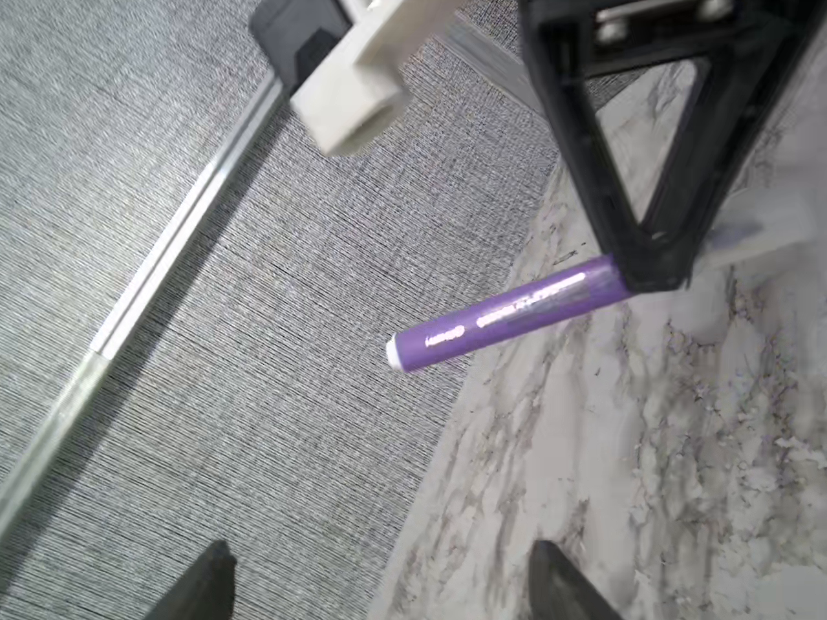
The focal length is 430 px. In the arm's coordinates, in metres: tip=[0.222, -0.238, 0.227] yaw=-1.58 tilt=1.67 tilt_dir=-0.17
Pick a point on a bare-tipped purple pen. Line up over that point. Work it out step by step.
Bare-tipped purple pen: pixel (588, 286)
Spot straight below the gripper: below the image
Gap right in the image ≈ 0.073 m
Gap up in the image ≈ 0.059 m
Image right, in the arm's axes = (cos(yaw), sin(yaw)) = (cos(-1.58), sin(-1.58)) = (-0.009, -1.000)
Image up, in the arm's axes = (-sin(yaw), cos(yaw)) = (1.000, -0.009)
Move = gap right × image right + gap up × image up = 0.073 × (-0.009, -1.000) + 0.059 × (1.000, -0.009) = (0.058, -0.074) m
Target = tip + move = (0.222, -0.238) + (0.058, -0.074) = (0.280, -0.312) m
Length of the move = √(0.058² + (-0.074)²) = 0.094 m
Lined up before moving (within 0.02 m)? 0.094 ≥ 0.02, so no
